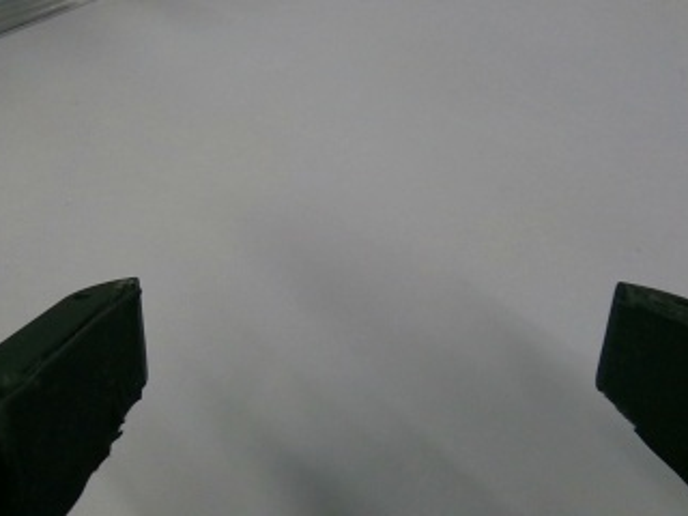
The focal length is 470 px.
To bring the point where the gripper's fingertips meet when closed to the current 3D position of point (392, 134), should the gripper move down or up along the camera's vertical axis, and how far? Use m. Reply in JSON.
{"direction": "up", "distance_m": 0.064}

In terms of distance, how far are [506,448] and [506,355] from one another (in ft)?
0.10

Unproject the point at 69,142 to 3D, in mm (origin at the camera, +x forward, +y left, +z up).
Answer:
(214, 130, 54)

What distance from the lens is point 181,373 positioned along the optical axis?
146mm

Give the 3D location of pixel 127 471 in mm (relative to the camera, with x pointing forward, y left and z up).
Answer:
(128, 61, -60)

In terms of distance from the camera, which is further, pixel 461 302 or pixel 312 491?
pixel 461 302

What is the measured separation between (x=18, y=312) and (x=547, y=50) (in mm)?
285

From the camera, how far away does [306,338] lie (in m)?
0.15

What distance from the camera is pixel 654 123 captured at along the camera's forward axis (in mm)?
224

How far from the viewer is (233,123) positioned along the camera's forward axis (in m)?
0.22

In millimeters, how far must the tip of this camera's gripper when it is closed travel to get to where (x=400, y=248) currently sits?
67

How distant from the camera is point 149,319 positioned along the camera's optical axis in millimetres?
158

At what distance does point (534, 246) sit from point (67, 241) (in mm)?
180

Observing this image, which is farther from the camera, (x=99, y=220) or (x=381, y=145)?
(x=381, y=145)

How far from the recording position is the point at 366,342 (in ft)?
0.50

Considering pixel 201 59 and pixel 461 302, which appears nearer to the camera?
pixel 461 302

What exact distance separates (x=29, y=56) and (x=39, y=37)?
0.02 m

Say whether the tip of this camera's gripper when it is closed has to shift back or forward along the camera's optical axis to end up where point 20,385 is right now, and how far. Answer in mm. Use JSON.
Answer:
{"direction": "back", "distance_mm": 57}

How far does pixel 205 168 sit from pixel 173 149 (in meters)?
0.02

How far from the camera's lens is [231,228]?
182 mm

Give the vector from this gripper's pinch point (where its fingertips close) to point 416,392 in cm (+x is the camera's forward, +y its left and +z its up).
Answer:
(3.0, -1.8, -3.4)

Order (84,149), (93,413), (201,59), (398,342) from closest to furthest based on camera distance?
(93,413) < (398,342) < (84,149) < (201,59)

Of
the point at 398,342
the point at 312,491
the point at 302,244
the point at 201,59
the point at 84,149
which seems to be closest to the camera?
the point at 312,491

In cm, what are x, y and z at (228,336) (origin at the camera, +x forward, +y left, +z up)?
(15.4, 3.8, -2.6)

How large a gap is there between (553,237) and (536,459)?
3.32 inches

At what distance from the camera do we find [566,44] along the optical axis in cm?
26.9

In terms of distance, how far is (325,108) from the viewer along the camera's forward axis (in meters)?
0.23
